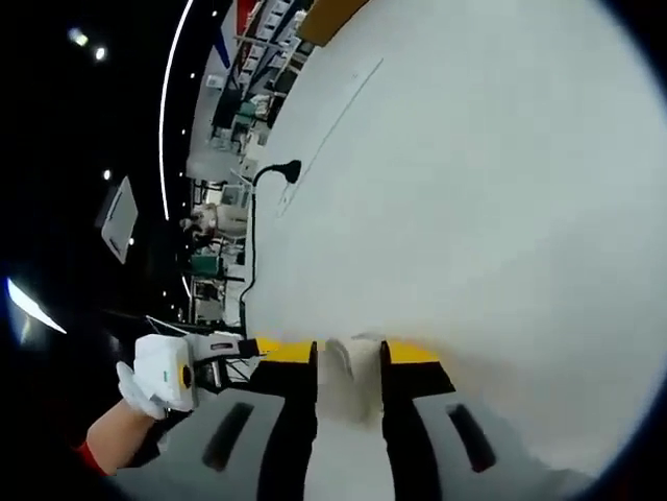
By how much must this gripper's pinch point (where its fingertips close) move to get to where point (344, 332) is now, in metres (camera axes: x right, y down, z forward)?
(-0.012, 0.017, 0.042)

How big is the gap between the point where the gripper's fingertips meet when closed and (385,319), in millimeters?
17

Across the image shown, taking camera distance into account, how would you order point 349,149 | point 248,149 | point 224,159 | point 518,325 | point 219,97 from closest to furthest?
point 518,325, point 349,149, point 248,149, point 219,97, point 224,159

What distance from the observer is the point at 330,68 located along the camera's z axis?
30.7 centimetres

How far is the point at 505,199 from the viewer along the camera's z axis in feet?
0.255

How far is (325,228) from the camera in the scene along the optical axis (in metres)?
0.221

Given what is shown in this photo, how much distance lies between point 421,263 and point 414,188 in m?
0.046

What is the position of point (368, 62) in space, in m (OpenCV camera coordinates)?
(0.028, -0.216, 0.197)

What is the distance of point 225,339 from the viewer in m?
0.208

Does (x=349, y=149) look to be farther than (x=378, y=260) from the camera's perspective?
Yes

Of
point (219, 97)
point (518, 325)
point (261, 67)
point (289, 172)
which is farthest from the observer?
point (219, 97)

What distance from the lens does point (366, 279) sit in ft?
0.509

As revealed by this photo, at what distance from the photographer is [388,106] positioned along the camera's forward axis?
6.19 inches

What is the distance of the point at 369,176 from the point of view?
0.552 ft

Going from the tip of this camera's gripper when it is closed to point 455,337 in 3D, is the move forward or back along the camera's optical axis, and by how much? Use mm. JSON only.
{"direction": "back", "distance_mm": 38}

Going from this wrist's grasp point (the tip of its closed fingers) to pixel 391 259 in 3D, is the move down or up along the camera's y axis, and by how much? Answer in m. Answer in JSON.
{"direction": "up", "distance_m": 0.045}

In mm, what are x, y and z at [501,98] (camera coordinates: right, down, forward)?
(83, -76, 75)

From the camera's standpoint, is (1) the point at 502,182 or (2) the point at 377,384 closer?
(1) the point at 502,182

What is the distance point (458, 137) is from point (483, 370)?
12.0 centimetres

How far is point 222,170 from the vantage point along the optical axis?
568.2 centimetres

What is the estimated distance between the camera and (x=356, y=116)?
199 mm

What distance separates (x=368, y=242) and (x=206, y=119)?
22.636 ft

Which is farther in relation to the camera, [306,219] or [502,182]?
[306,219]

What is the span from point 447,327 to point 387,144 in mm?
132

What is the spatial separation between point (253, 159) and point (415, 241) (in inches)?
145.30

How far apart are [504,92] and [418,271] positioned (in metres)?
0.115

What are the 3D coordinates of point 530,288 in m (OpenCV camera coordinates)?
(0.074, 0.018, 0.063)
